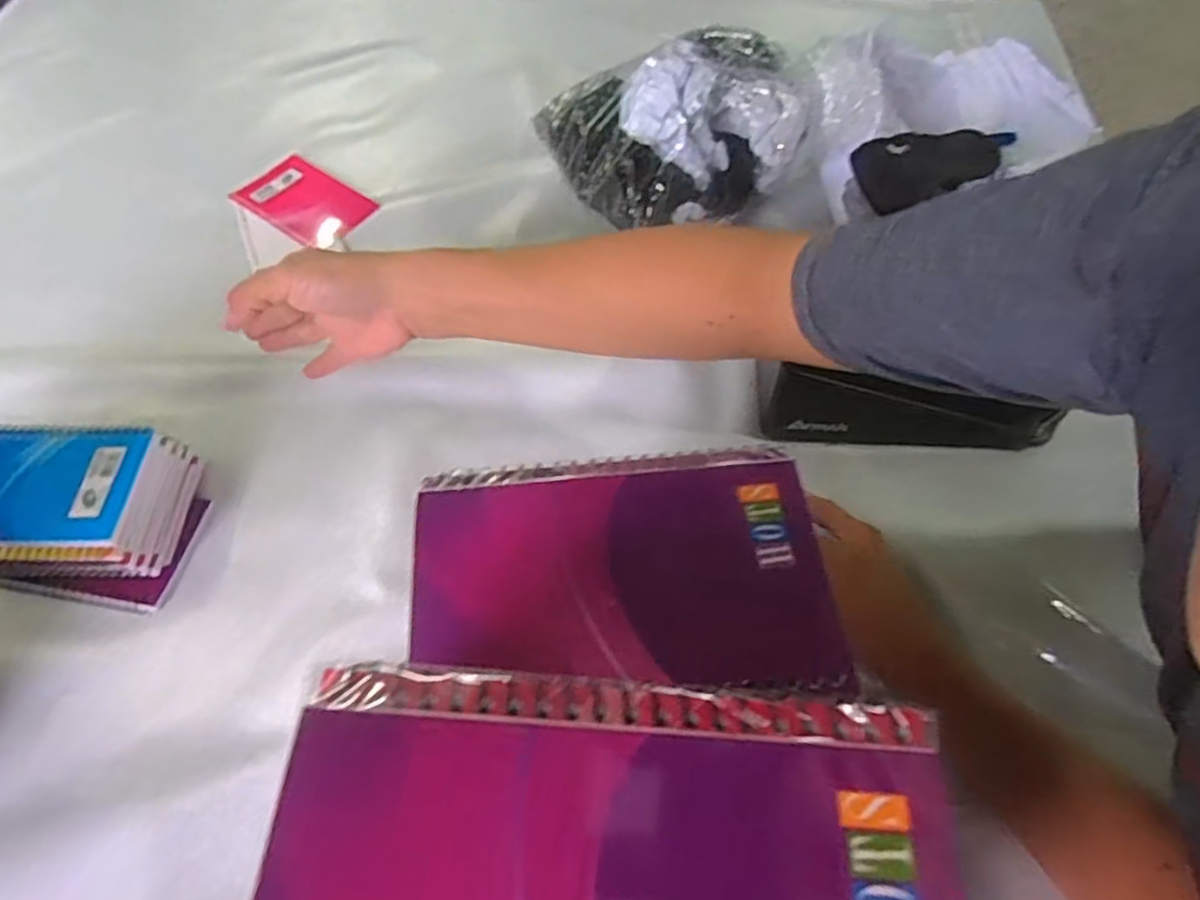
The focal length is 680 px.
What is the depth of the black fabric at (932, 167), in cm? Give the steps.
Edges: (859, 189), (1015, 133)
Real size ~ 12.9 cm
Size in the image = sqrt((1015 - 859)**2 + (189 - 133)**2) = 166 px
Depth = focal length * real size / size in the image = 680 * 12.9 / 166 = 52.8 cm
